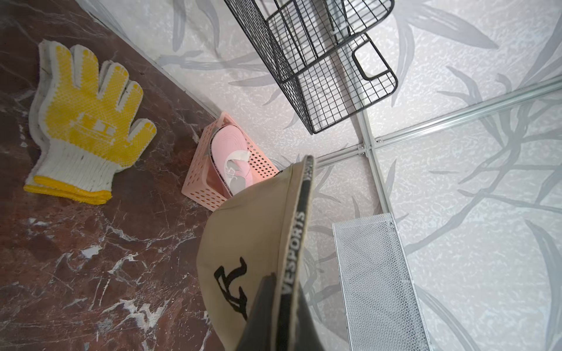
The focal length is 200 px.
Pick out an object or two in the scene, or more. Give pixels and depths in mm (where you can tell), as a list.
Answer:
- khaki cap [243,231]
- gloves [88,112]: 298 mm

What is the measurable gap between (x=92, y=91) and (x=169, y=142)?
0.142m

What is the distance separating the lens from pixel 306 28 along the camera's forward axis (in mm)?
385

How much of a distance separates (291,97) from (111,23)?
0.390m

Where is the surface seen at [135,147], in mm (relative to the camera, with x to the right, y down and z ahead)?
(-255, -44, 349)

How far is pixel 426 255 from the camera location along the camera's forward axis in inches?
23.16

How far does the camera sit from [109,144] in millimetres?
310

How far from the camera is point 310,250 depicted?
763mm

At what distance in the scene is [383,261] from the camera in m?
0.612

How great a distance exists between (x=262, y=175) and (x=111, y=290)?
1.539 feet

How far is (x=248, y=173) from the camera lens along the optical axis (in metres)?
0.608

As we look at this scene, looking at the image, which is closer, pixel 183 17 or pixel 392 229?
pixel 183 17

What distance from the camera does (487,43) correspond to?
48.2 cm

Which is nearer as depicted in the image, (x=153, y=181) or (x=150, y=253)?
(x=150, y=253)

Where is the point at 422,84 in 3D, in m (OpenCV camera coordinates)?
(0.416, -0.245, 0.574)

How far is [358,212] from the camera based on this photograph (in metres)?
0.729

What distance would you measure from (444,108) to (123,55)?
35.26 inches

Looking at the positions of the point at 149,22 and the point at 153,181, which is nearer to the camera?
the point at 153,181
